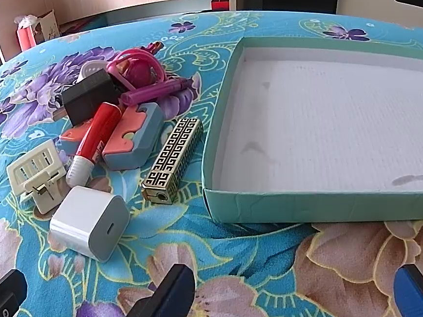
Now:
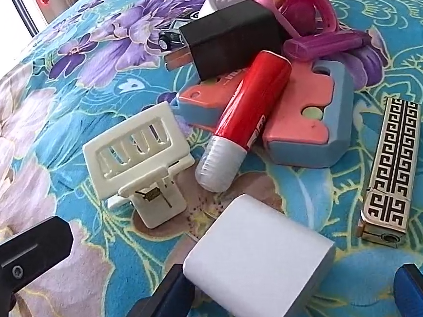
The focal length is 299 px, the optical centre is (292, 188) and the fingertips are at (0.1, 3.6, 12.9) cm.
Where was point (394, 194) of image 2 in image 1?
[163, 171]
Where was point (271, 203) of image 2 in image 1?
[104, 190]
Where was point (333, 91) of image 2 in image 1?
[144, 121]
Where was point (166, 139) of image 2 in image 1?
[51, 160]
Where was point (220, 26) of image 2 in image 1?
[81, 90]
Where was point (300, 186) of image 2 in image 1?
[122, 180]
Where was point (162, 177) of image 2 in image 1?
[47, 179]
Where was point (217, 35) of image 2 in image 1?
[79, 96]
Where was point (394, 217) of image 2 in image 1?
[160, 182]
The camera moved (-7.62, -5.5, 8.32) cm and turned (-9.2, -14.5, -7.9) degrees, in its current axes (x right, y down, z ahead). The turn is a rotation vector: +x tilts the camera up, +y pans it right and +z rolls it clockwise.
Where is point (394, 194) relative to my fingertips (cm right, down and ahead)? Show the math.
In image 1: (163, 171)
Lens distortion: too large to triangulate
Depth ≈ 12.0 cm
Right of the camera ≈ 4.3 cm
Down from the camera ≈ 0.2 cm
From the fingertips = (right, down, depth) - fingertips = (4.3, 0.2, 12.0) - (0.1, 3.6, 12.9) = (4.2, -3.4, -0.9) cm
Between the fingers? no
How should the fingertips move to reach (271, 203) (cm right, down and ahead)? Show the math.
In image 1: (104, 190)
Lens distortion: noticeable, but triangulation still works here
Without the rotation = (104, 190) rotated by (9.2, 14.5, 7.9) degrees = (199, 125)
Shift in y = 125 - 203 = -78 px
Pixels from centre = 125 - 188 = -63 px
Depth = (focal length · move down - pixels from centre · move ahead) / shift = (299 · (-5.5) - (-63) · 8.32) / (-78) = (-1644.5 - (-524.16)) / (-78) = -1120.34 / (-78) = 14.4 cm
Right of the camera = (x - centre x) · depth / focal length = (271 - 292) · 14.4 / 299 = -1.0 cm
Down from the camera = (y - centre y) · depth / focal length = (203 - 188) · 14.4 / 299 = 0.7 cm
From the fingertips = (right, down, depth) - fingertips = (-1.0, 0.7, 14.4) - (0.1, 3.6, 12.9) = (-1.1, -2.9, 1.5) cm
Between the fingers? no
